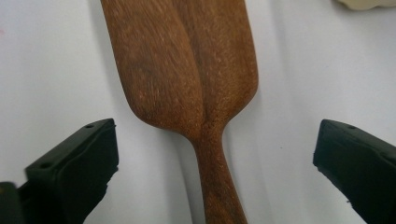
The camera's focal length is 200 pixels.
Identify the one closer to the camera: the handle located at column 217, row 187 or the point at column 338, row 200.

the handle located at column 217, row 187

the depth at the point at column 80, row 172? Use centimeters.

roughly 6.4 centimeters

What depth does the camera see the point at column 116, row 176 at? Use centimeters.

roughly 14.4 centimeters

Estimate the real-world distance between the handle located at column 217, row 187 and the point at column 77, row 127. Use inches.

roughly 4.2 inches

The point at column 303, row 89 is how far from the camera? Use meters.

roughly 0.158 meters

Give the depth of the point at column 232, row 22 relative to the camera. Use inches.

roughly 4.6 inches

